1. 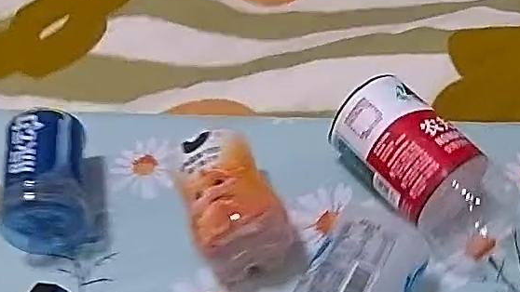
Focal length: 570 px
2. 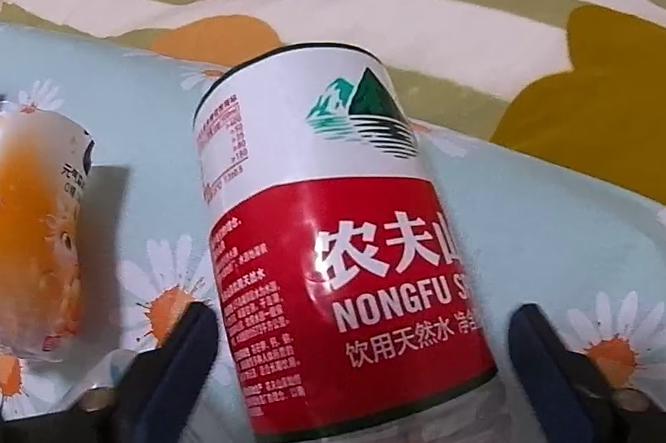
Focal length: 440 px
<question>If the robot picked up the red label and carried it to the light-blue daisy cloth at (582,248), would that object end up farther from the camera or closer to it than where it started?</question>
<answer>Farther</answer>
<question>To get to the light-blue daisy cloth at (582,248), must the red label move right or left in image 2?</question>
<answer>Right</answer>
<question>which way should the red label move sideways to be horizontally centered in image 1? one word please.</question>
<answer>Left</answer>
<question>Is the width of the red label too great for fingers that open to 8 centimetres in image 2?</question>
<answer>No</answer>
